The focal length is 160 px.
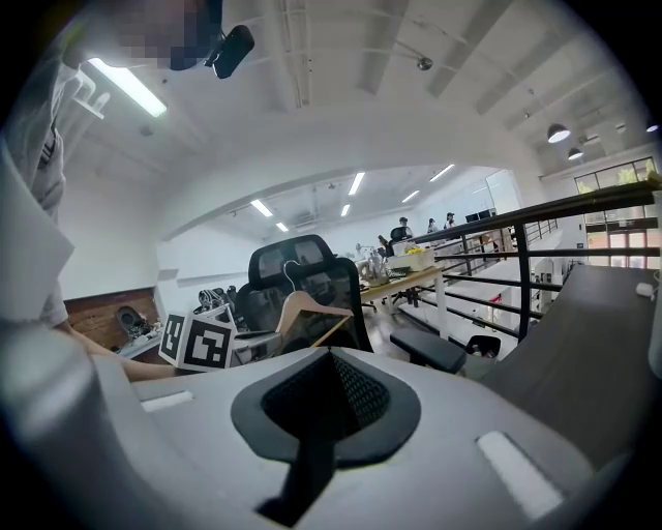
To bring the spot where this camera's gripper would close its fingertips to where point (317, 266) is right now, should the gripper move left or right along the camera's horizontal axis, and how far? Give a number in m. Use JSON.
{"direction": "left", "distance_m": 0.059}

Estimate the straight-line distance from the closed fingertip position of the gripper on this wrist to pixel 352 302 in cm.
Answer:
57.2

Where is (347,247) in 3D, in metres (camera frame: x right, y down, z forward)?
(0.500, -0.766, 5.331)

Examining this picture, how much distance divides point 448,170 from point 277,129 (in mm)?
4934

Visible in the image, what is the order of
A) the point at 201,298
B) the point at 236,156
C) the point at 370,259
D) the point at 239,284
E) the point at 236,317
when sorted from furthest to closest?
1. the point at 239,284
2. the point at 236,317
3. the point at 201,298
4. the point at 236,156
5. the point at 370,259

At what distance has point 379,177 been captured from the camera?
14.938 ft

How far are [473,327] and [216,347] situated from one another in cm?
178.1

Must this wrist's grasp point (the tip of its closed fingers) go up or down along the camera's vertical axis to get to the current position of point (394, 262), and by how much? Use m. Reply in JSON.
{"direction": "up", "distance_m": 0.119}

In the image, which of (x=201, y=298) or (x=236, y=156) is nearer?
(x=236, y=156)

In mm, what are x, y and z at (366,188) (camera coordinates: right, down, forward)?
(1130, -2691, 4776)

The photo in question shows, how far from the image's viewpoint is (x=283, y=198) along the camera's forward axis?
4241mm

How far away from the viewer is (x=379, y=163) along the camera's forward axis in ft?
6.324

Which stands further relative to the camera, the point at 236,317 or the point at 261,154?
the point at 236,317

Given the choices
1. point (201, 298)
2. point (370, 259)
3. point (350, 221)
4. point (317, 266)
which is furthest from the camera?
point (350, 221)

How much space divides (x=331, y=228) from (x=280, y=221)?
173.0 cm

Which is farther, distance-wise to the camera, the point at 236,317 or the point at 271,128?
the point at 236,317

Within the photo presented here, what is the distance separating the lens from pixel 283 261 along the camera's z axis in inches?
25.11

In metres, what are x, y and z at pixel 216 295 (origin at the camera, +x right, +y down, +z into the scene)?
(-2.340, 0.511, 2.724)

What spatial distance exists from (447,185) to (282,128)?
5.379 meters

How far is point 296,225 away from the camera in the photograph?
5162mm

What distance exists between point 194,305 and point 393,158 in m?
4.390

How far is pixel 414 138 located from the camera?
1952 mm

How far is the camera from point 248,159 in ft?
5.860

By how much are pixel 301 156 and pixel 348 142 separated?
706 millimetres

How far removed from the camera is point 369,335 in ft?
6.107

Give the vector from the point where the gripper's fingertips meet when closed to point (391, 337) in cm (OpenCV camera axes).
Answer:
(19.8, 16.7, 36.1)

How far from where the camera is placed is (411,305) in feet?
6.857
